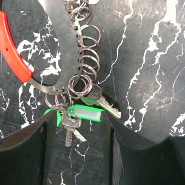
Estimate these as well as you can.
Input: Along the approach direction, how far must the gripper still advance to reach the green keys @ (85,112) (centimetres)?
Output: 2.1cm along the approach axis.
